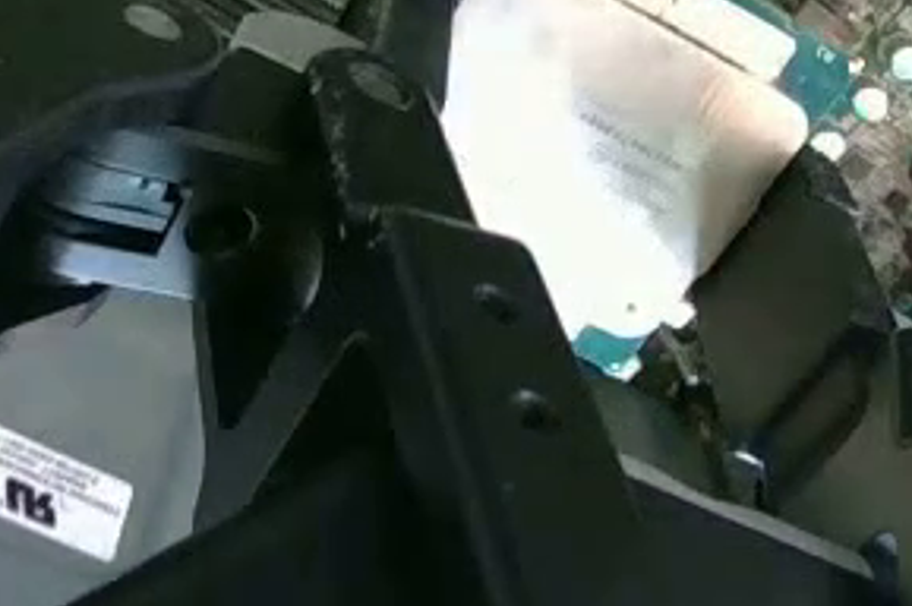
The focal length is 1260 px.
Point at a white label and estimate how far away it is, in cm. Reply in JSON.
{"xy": [4, 475], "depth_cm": 19.6}
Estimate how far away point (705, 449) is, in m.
0.329
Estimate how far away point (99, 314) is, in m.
0.236
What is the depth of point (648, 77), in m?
0.143
